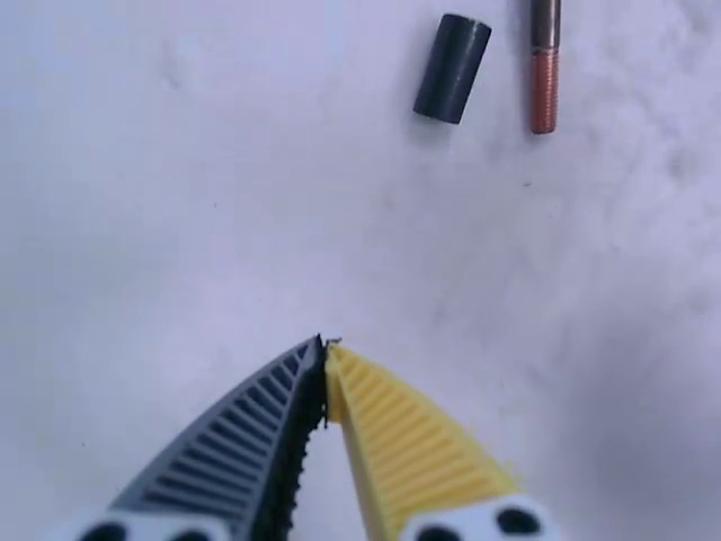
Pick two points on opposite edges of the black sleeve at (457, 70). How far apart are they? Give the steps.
Real span ≈ 1.8 cm
Opposite edges: (428, 60), (475, 76)
Span in pixels = √((475 − 428)² + (76 − 60)²) = 50 px
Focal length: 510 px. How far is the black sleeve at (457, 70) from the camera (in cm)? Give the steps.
Distance from the camera = focal length × real span ÷ span in pixels = 510 × 1.8 ÷ 50 = 18.4 cm
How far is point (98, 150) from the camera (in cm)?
21.2
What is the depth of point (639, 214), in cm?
20.2
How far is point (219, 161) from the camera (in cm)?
20.9
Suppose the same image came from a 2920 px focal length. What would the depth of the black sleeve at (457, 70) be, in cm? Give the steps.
Distance from the camera = focal length × real span ÷ span in pixels = 2920 × 1.8 ÷ 50 = 105.1 cm
